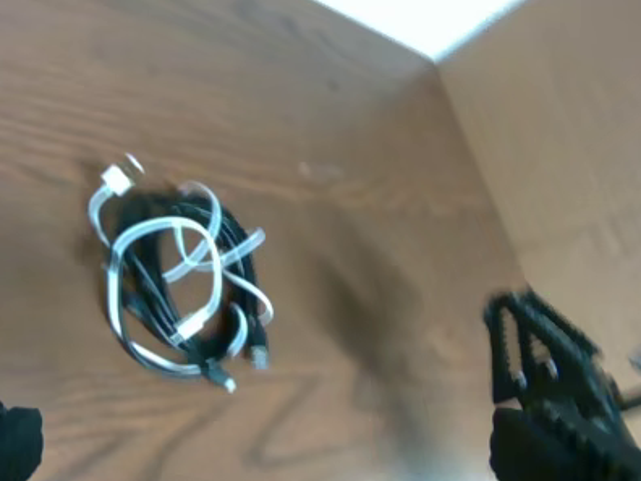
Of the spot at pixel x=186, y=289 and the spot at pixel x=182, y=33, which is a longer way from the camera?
The more distant is the spot at pixel x=182, y=33.
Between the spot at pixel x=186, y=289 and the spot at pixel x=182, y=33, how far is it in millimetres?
Around 282 mm, point to point.
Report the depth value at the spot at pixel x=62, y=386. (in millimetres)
Close to 310 mm.
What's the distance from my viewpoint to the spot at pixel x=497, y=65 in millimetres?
Maybe 1021 mm.
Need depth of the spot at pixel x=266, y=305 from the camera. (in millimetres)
Around 446 mm.
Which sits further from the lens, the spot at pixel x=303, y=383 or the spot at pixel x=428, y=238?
I think the spot at pixel x=428, y=238.
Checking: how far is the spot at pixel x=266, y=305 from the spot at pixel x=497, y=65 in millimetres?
About 786 mm.
